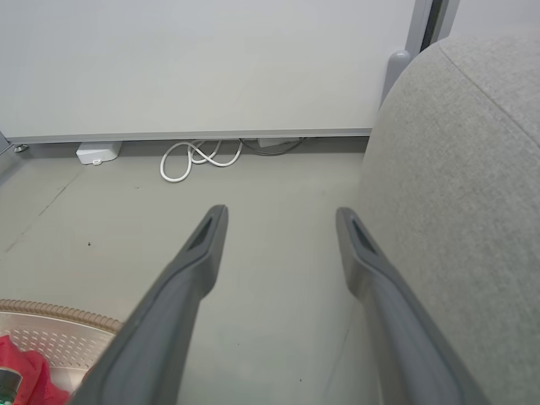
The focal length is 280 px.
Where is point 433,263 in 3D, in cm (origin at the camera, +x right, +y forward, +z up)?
(9.3, 15.1, -3.5)

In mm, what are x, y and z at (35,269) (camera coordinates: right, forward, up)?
(-421, 500, -120)

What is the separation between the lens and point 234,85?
55.8cm

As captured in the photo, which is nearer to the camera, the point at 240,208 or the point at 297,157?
the point at 240,208

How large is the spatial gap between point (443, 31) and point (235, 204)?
0.50 m

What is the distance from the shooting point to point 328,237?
50.0 cm

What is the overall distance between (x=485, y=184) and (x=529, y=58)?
0.348ft

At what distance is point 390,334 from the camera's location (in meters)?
0.06

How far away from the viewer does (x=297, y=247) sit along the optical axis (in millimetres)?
491

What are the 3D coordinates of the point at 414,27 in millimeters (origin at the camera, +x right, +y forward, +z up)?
(250, 455, 304)

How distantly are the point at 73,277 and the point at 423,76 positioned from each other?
0.59m

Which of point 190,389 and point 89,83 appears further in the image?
point 89,83

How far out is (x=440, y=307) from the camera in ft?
0.45

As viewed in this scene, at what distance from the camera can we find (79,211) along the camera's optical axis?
59.8 centimetres

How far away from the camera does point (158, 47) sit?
0.52 meters

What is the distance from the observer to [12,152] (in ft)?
2.62

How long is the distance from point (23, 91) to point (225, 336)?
26.69 inches

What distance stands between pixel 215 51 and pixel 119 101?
249mm

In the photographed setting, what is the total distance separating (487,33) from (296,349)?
16.03 inches

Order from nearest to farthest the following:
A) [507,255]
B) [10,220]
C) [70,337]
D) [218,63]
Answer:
[507,255] → [70,337] → [218,63] → [10,220]

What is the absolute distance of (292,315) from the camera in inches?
16.00

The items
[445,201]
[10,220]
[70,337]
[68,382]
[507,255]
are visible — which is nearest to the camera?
[507,255]

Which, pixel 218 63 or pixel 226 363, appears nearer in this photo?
pixel 226 363
